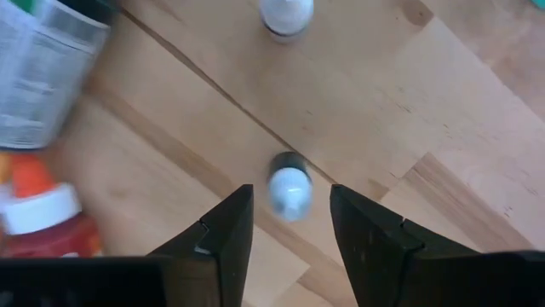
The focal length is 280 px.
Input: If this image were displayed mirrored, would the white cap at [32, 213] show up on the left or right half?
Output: right
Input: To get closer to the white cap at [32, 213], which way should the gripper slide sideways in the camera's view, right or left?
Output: left
